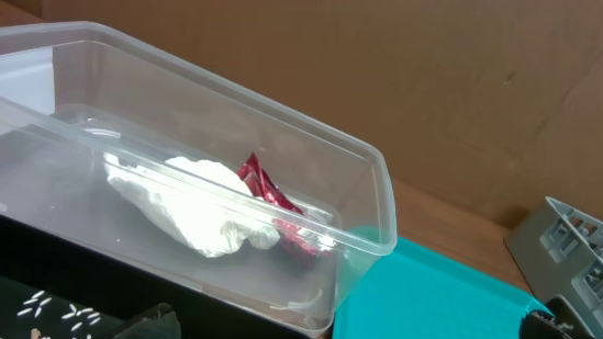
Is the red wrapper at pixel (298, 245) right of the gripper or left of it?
Going by the photo, left.
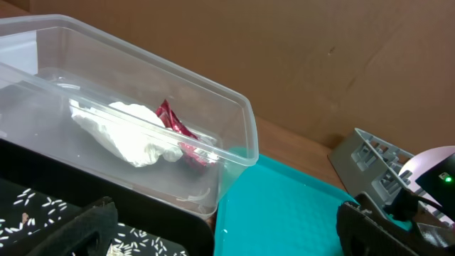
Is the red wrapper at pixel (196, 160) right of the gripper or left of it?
Going by the photo, left.
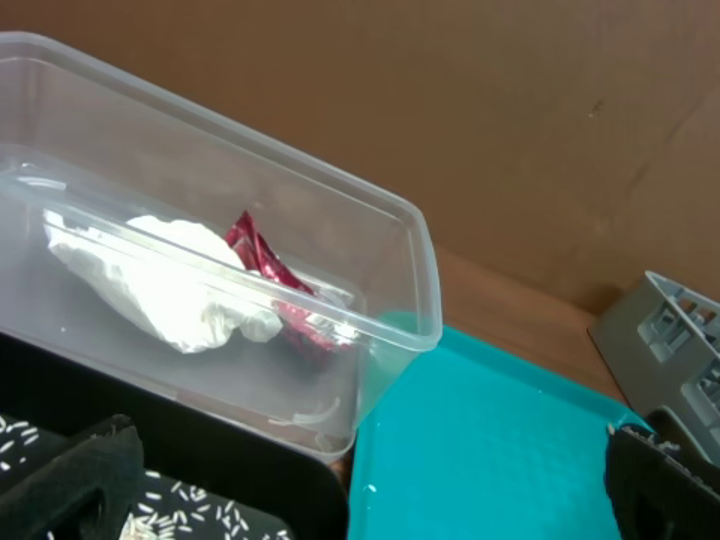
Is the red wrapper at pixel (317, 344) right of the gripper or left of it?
Going by the photo, left.
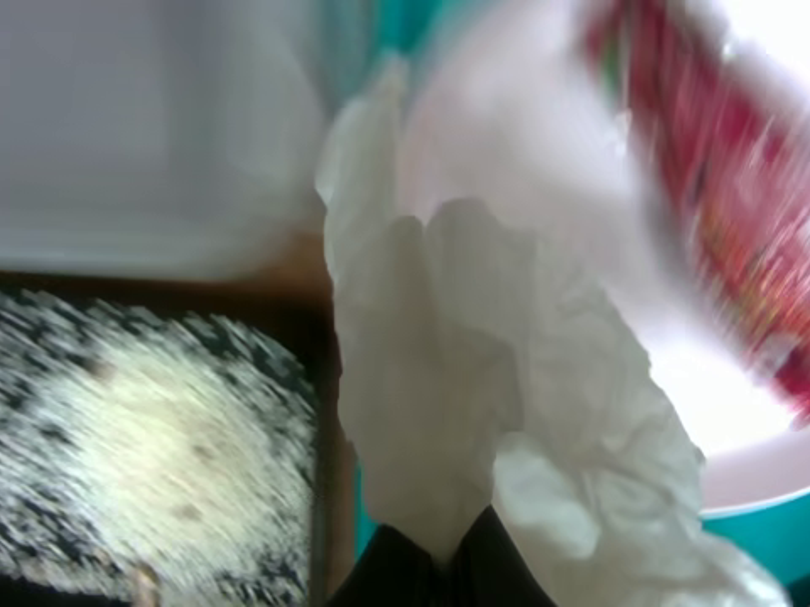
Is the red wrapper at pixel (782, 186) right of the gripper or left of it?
Going by the photo, right.
